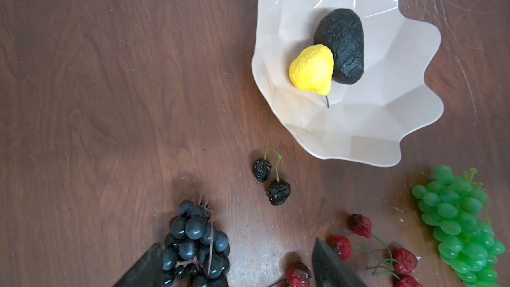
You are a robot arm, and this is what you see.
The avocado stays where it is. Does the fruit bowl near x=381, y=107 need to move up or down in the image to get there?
up
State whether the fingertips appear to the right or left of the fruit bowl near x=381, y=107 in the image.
left
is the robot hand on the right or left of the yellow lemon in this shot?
left
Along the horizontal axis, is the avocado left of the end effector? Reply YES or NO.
NO
